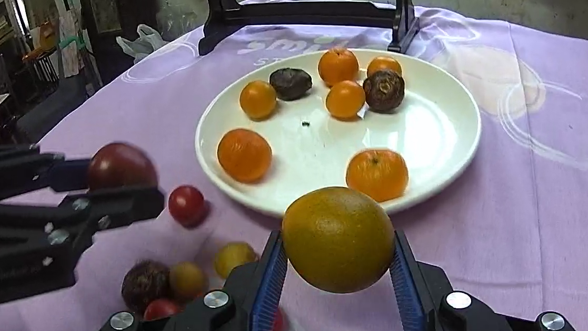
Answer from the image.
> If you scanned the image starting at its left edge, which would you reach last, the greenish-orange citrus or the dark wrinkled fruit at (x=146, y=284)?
The greenish-orange citrus
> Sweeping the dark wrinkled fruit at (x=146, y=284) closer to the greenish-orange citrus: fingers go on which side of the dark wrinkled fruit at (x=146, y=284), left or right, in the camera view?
Left
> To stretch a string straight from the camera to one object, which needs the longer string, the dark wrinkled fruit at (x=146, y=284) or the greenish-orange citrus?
The dark wrinkled fruit
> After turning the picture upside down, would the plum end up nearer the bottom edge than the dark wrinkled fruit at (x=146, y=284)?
Yes
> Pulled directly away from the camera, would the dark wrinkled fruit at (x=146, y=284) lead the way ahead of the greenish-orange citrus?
Yes
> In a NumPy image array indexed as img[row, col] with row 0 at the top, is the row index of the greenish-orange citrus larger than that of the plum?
Yes
